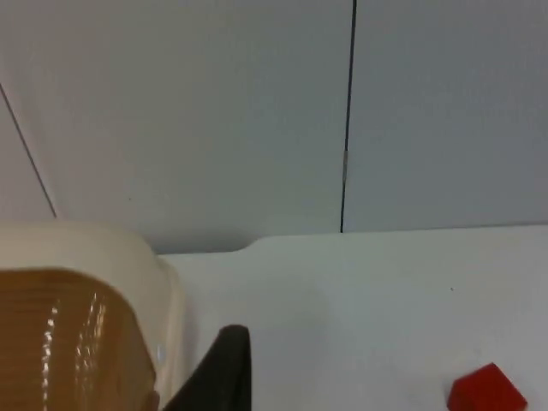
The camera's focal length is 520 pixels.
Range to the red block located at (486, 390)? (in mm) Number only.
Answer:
504
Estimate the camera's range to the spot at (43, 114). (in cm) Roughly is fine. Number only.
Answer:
61
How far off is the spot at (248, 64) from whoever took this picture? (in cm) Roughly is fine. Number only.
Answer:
57
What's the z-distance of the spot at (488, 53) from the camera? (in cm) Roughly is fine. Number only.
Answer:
56
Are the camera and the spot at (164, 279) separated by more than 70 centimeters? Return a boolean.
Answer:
False
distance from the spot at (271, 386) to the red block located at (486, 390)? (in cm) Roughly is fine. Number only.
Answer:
22
